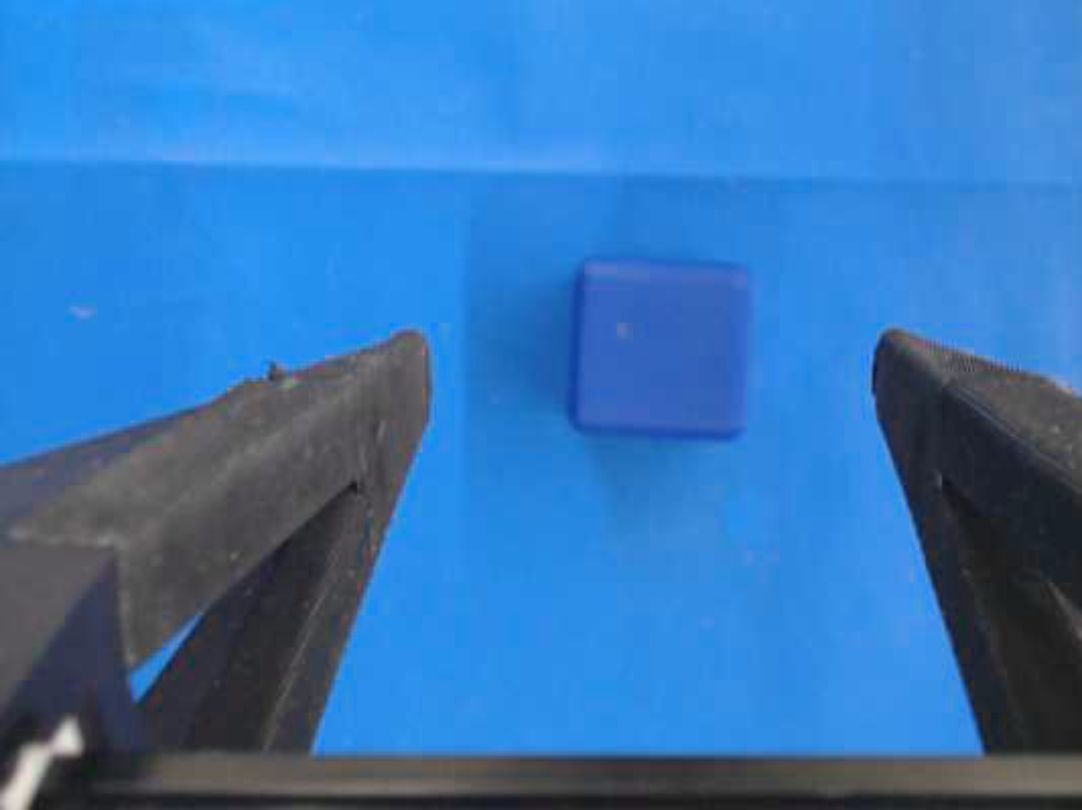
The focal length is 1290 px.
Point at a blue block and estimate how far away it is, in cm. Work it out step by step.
Position in the image: (660, 350)
Opposite edges: (655, 437), (664, 261)
Span in the image = sqrt((664 - 655)^2 + (437 - 261)^2) = 176 px
Physical span ≈ 4.0 cm
Depth = focal length * physical span / span in the image = 1290 * 4.0 / 176 = 29.3 cm
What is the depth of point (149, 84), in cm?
33.0
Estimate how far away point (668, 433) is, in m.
0.291
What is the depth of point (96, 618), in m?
0.090
